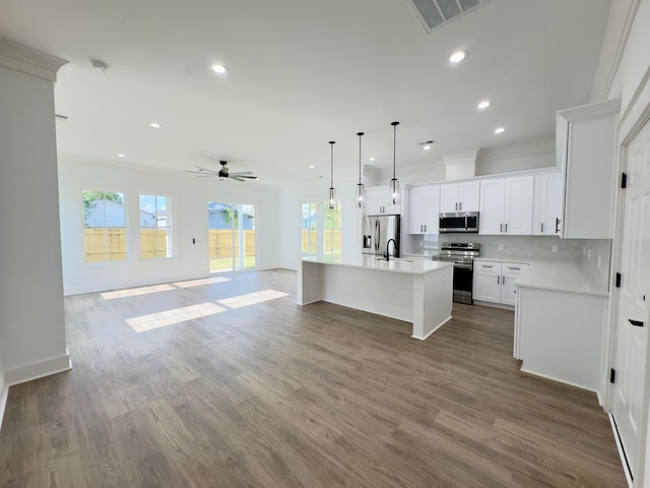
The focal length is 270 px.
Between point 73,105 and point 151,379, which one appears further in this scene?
point 73,105

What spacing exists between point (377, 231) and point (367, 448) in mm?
4864

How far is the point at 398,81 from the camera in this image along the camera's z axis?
275cm

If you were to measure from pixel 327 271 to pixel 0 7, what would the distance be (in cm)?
449

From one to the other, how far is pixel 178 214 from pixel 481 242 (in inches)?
290

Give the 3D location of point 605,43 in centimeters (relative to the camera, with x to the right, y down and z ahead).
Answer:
(218, -156, 211)

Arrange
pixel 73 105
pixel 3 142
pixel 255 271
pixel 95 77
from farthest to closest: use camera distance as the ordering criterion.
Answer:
pixel 255 271 → pixel 73 105 → pixel 95 77 → pixel 3 142

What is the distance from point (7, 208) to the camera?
2.28 meters

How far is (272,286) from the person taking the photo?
261 inches

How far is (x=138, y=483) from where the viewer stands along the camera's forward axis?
4.82 feet

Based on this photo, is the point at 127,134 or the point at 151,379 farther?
the point at 127,134

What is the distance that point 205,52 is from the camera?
230 cm

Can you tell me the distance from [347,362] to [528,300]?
6.08 feet

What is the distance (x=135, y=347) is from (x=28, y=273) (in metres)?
1.26

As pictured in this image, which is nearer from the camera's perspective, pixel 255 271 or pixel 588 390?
pixel 588 390

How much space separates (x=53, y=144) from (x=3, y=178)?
0.47 metres

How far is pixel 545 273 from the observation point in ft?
10.1

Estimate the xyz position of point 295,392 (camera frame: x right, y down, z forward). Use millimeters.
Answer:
(-252, 1253, 2289)

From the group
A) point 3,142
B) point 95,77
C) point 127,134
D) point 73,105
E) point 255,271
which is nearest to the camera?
point 3,142

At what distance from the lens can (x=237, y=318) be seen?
4180mm

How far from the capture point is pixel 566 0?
5.78 feet

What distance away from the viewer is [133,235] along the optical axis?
21.6 feet

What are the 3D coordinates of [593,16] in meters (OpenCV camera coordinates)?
(1.88, -1.59, 1.90)
